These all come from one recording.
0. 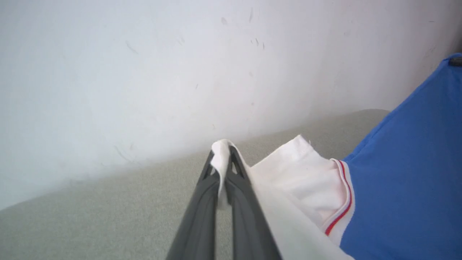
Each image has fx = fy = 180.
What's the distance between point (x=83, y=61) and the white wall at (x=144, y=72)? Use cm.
Approx. 11.1 cm.
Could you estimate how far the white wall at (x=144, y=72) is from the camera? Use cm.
Approx. 38.2 cm.
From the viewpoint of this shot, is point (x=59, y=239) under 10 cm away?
No.
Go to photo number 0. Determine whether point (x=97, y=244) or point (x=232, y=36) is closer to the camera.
Point (x=97, y=244).
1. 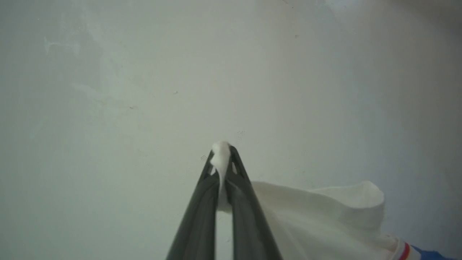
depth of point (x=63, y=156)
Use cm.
Approx. 37.1 cm.
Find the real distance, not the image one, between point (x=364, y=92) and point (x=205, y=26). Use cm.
Approx. 36.2 cm.
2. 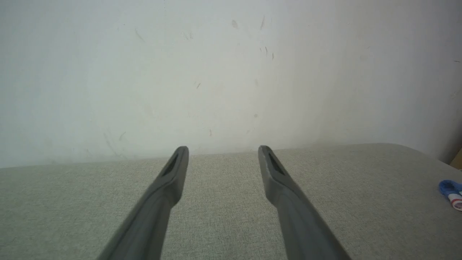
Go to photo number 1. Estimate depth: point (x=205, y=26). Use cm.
Approx. 39.6 cm.
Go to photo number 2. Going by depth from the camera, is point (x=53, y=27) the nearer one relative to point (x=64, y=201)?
No.
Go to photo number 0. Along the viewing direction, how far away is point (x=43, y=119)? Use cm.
Approx. 37.8 cm.
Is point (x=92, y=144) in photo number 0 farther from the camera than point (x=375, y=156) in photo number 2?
Yes.
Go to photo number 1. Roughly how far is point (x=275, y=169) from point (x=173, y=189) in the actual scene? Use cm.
Approx. 22.8 cm.
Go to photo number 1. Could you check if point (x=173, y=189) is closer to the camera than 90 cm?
Yes.
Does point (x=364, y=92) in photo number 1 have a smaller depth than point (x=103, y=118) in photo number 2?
Yes.
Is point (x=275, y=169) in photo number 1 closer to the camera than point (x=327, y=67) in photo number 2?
Yes.
